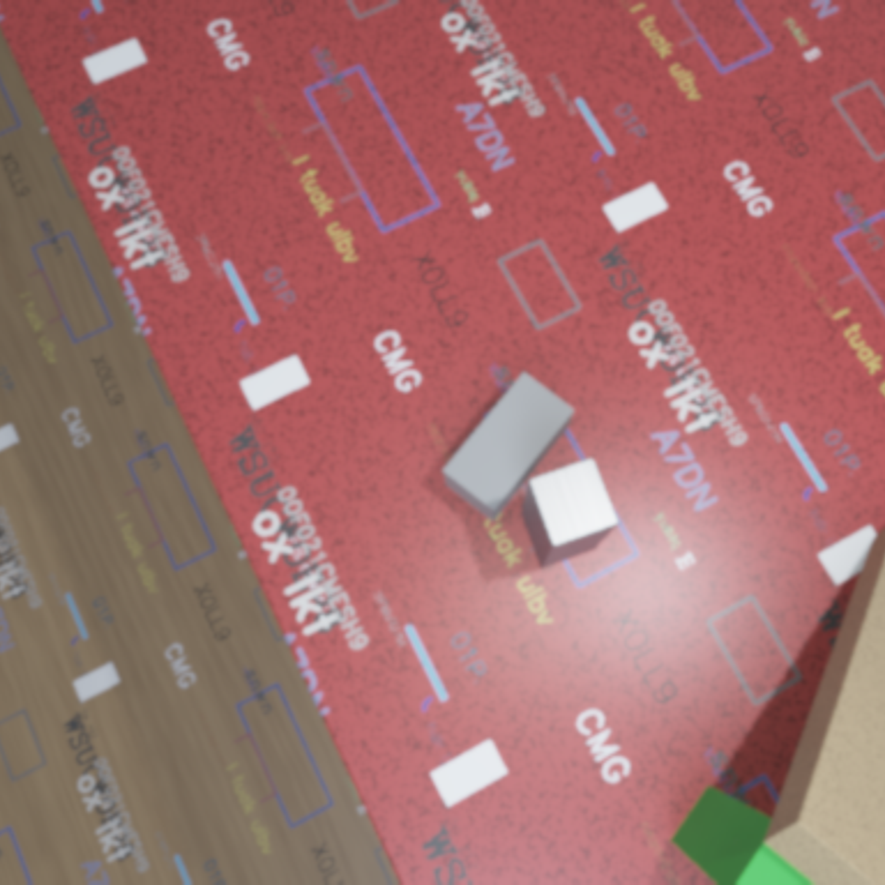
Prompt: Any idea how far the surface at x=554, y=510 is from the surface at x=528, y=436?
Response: 8.1 cm

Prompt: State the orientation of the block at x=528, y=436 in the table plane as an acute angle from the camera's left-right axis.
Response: 51°

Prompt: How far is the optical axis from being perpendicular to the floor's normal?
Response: 76°

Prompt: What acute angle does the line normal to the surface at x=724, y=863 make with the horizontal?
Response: 0°

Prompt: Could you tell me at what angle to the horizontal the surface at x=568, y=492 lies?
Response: 0°

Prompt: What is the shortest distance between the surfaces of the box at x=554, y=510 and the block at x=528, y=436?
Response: 1.0 cm

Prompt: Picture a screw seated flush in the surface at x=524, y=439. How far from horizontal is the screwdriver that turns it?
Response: 90°

